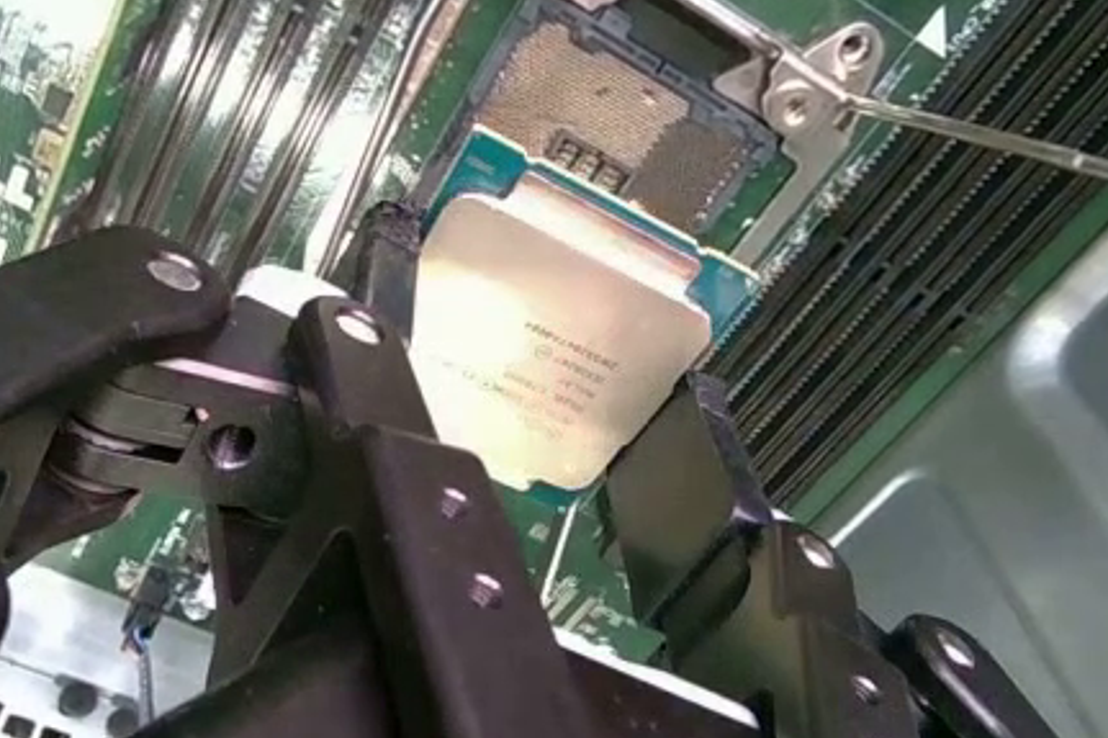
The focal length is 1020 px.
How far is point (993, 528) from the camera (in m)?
0.187
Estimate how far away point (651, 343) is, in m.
0.147
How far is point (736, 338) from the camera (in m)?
0.202
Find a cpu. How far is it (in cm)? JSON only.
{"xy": [554, 361], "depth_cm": 15.0}
